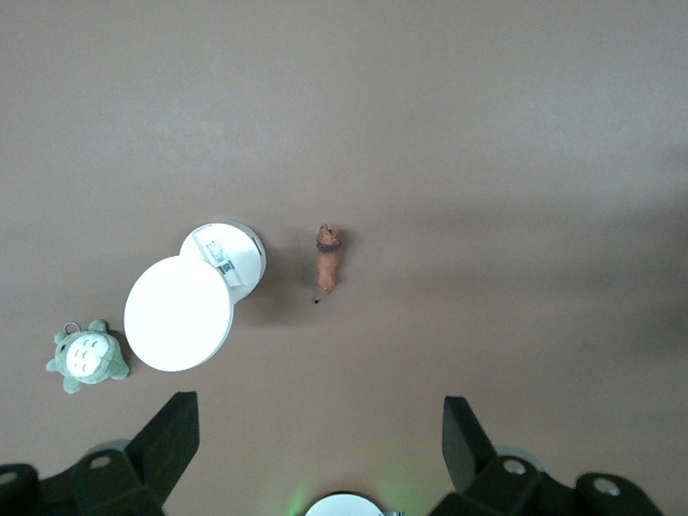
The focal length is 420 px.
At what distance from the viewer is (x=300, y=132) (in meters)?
0.586

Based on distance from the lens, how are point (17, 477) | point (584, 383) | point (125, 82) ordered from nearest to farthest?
1. point (17, 477)
2. point (125, 82)
3. point (584, 383)

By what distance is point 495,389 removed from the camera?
672 mm

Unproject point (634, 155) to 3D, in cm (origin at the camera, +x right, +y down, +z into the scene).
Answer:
(41.2, -15.4, 59.2)

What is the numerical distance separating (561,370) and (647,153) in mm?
348

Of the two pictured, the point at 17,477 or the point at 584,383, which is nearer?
the point at 17,477

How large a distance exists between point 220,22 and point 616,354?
76.7 cm

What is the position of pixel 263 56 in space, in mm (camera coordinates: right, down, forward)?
(-114, -281, 564)

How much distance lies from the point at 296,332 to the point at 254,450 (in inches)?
8.93

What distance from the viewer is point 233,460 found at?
705 mm

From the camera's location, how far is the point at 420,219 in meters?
0.613

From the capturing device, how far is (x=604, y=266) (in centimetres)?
62.7

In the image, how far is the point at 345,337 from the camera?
654mm

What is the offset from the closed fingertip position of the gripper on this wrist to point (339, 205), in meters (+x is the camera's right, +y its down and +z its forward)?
(-0.002, -0.145, 0.445)

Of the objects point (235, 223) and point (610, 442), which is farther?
point (610, 442)

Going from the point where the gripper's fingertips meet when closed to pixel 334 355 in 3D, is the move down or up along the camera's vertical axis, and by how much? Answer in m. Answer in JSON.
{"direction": "down", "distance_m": 0.085}

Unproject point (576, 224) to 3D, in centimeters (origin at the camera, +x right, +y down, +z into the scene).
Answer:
(34.0, -5.7, 61.4)

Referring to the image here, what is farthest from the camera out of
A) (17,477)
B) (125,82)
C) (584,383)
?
(584,383)

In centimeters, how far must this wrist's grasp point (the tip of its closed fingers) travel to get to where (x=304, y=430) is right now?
57.2

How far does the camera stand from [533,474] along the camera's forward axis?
0.336ft

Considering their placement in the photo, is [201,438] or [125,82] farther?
[201,438]

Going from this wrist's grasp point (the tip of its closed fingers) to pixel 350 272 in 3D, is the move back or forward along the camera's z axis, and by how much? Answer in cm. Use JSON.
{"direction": "forward", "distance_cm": 46.7}

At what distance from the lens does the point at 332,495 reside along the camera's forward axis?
71.2 cm

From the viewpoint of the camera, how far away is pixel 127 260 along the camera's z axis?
0.627 metres

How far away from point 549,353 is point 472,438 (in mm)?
615

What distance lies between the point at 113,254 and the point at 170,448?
58.5 cm

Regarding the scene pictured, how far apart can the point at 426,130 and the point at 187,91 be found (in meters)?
0.337
